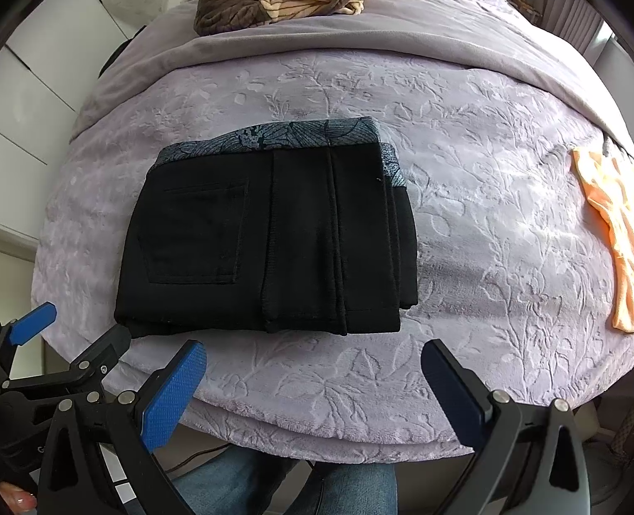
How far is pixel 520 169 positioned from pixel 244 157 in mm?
366

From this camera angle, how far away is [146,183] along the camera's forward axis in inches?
8.62

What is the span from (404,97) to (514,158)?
0.608 feet

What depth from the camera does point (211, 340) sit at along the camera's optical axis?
0.233 metres

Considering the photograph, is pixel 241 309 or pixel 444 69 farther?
pixel 444 69

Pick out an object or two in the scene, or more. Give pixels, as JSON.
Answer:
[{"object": "orange cloth", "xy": [618, 234]}]

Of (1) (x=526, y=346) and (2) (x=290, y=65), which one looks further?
(2) (x=290, y=65)

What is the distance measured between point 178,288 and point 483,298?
289 mm

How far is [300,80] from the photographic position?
0.302 metres

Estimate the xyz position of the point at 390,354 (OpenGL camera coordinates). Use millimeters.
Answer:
(69, -89, -220)

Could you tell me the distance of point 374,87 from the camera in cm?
29.8

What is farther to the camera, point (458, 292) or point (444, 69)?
point (444, 69)

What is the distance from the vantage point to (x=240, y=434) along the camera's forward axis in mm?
207

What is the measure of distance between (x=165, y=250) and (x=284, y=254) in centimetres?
10.8

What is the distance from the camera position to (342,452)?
7.81 inches

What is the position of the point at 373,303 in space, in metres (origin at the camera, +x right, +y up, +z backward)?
(0.037, -0.030, -0.166)

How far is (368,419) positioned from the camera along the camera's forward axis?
0.196 metres

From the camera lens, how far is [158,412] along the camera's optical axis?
0.063 metres
